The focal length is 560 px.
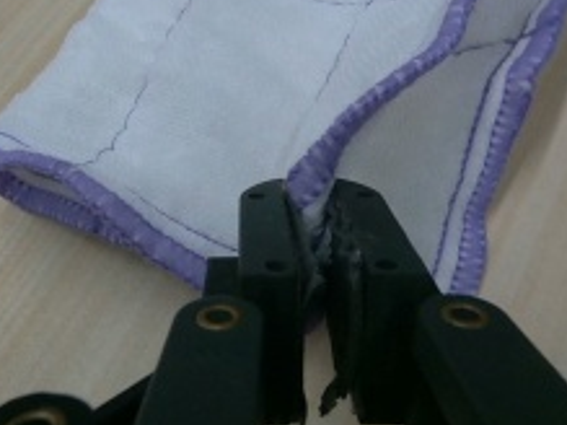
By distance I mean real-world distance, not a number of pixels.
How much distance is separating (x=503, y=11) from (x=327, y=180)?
75mm

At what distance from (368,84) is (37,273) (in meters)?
0.094

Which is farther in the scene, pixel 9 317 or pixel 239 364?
pixel 9 317

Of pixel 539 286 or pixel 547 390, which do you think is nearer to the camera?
pixel 547 390

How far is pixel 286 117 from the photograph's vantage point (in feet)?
0.406

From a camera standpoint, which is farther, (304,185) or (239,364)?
(304,185)

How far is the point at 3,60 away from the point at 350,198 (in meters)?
0.137

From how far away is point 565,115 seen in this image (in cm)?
13.9

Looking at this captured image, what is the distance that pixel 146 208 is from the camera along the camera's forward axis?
11.8 centimetres

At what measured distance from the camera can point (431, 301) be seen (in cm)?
7.5

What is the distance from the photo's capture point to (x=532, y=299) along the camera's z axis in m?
0.122

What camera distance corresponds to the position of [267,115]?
12.5 cm

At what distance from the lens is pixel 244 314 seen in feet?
0.237

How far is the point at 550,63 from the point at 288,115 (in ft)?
0.224

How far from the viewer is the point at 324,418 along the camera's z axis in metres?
0.107

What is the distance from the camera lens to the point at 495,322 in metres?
0.071

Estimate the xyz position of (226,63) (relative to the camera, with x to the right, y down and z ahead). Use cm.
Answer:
(-1.4, -3.7, 13.7)

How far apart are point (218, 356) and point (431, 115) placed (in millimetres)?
78

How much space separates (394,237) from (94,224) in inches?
3.05

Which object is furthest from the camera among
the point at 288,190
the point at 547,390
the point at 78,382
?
the point at 78,382

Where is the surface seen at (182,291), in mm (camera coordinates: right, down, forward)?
(-22, 17, 124)

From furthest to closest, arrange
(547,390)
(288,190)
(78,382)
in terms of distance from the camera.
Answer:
(78,382)
(288,190)
(547,390)

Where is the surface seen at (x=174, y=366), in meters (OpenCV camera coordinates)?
(-0.012, 0.017, 0.063)
